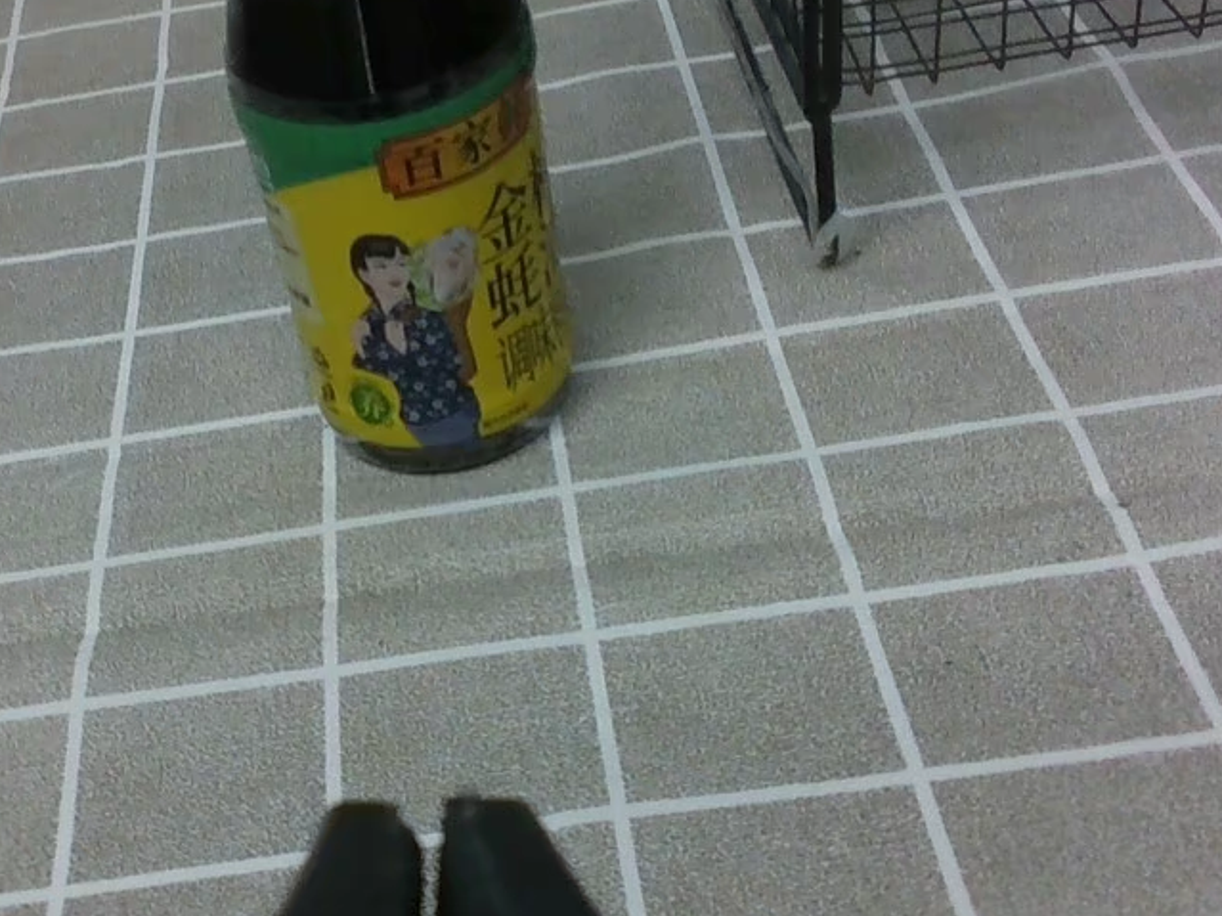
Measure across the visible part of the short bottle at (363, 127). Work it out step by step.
Physical span ≈ 5.3 cm
Edges: (246, 142), (540, 106)
Span in pixels = sqrt((540 - 246)^2 + (142 - 106)^2) = 296 px
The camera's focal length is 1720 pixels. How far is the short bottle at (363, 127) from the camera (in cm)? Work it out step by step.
Depth = focal length * physical span / span in pixels = 1720 * 5.3 / 296 = 30.8 cm
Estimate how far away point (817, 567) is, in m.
0.315
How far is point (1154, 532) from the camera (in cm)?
30.7
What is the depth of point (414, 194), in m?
0.304
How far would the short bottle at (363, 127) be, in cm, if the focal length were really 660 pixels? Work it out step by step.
Depth = focal length * physical span / span in pixels = 660 * 5.3 / 296 = 11.8 cm
